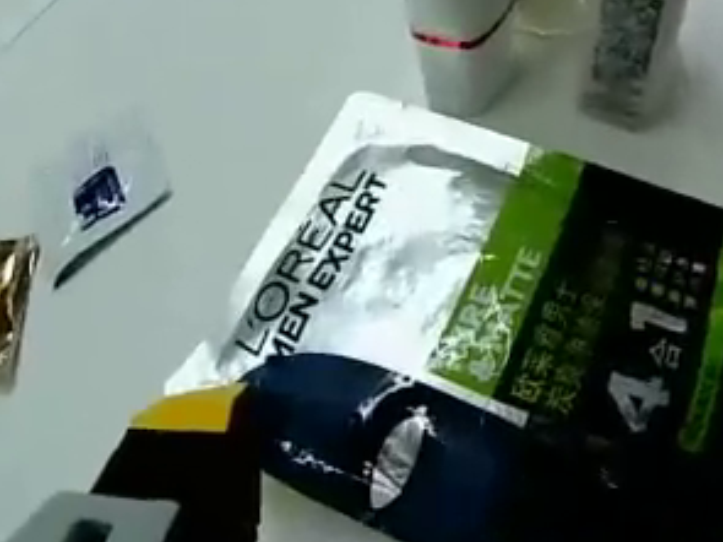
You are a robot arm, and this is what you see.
Find the real distance, not the image one, between the surface at 234,180 and the surface at 172,229. I need it in cm.
2.8

what depth is the surface at 172,229 at
I need it in cm.
17.6

Is the distance from the camera to the surface at 234,180 smaller than the distance from the camera to the surface at 596,35? Return a boolean.
false

depth from camera for the surface at 153,518
I need it in cm.
7.6

Tell me the distance from the viewpoint to the surface at 118,163. I need it in cm.
19.8

How far is the surface at 354,329 from where the picture was taken? I need it in cm.
13.9

If I'm looking through this camera, how far away is the surface at 165,221? I need it in cm.
17.8

